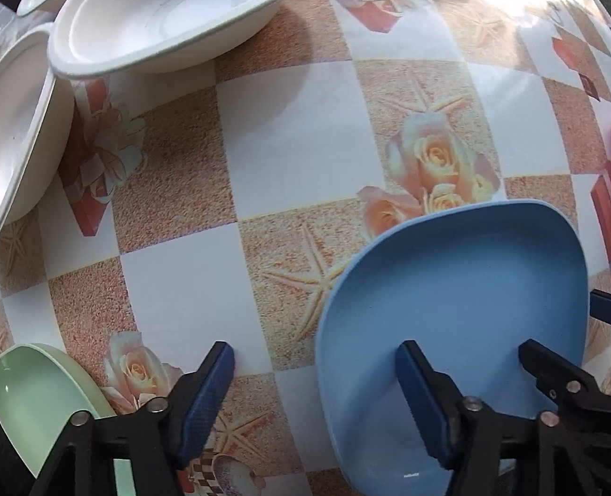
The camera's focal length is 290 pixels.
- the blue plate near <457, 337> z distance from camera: 106 mm
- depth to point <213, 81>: 103 mm
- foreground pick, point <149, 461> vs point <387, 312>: Point <149, 461>
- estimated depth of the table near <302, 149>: 105 mm
